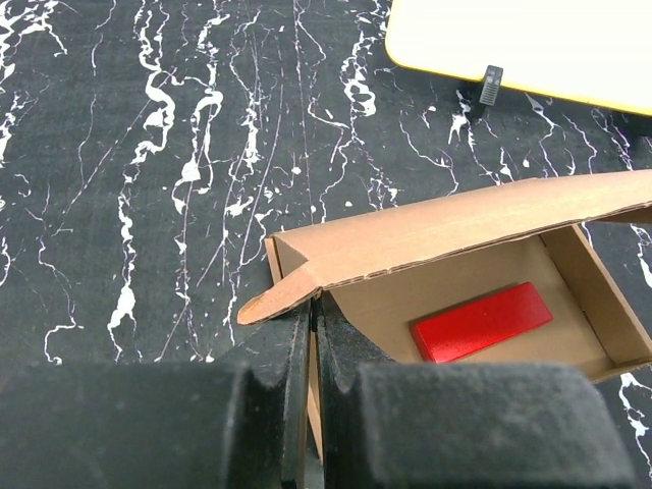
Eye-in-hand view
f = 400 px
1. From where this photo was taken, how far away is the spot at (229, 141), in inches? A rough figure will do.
12
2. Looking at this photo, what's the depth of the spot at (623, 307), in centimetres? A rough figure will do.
24
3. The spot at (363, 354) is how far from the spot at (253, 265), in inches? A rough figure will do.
8
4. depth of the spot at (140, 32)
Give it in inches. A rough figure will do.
14
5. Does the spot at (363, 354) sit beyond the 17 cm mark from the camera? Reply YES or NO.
NO
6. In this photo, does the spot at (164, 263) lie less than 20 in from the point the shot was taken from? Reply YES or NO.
YES
